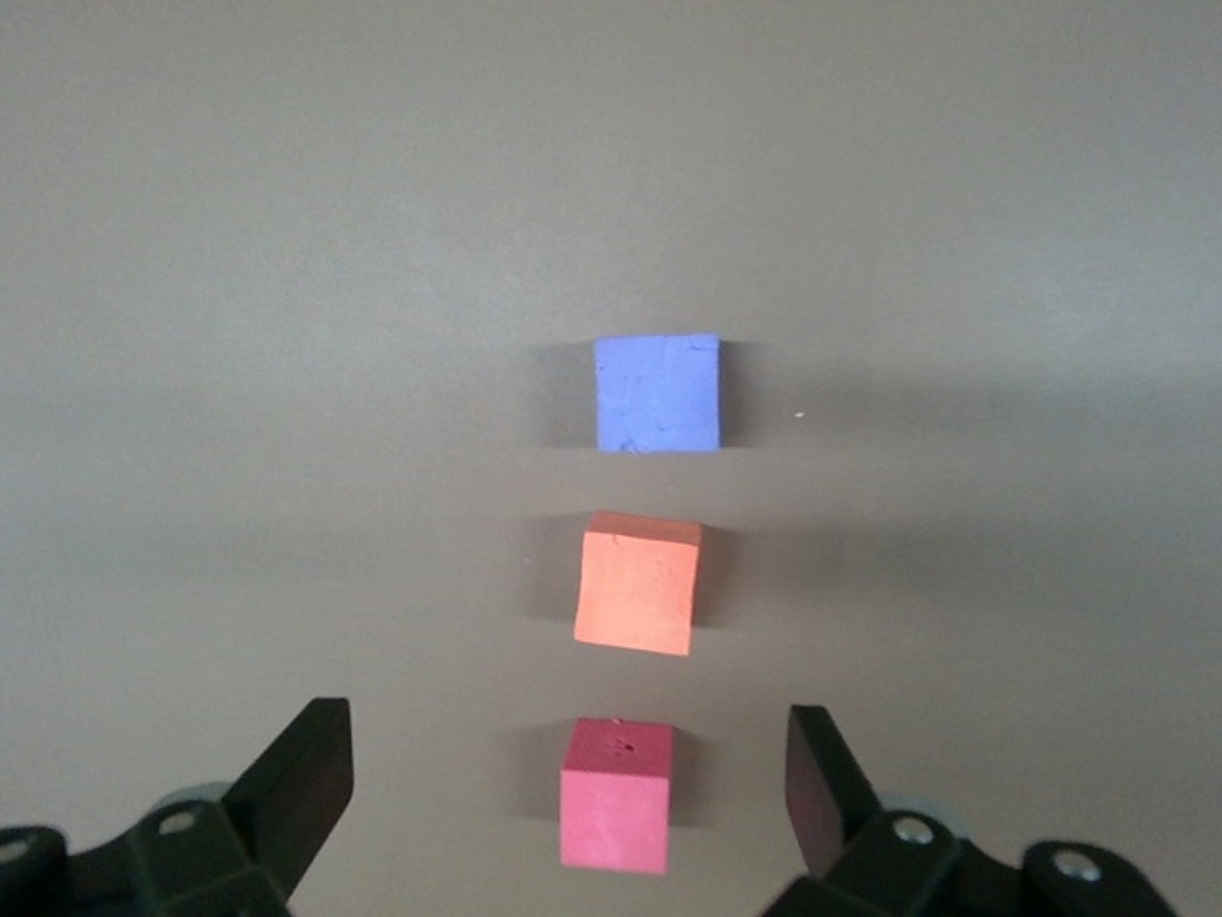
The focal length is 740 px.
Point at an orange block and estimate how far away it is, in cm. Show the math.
Pixel: (640, 583)
Opposite edges: (580, 577), (696, 589)
Size in pixels = √((696 − 580)² + (589 − 577)²) = 117 px
Actual size ≈ 6.1 cm
Distance from the camera = focal length × actual size ÷ size in pixels = 740 × 6.1 ÷ 117 = 38.6 cm
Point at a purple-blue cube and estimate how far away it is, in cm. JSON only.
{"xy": [659, 392], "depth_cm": 37.2}
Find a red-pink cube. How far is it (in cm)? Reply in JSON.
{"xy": [615, 820], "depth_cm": 41.1}
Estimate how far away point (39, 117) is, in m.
0.440
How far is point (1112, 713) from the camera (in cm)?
43.4
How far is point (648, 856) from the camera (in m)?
0.411
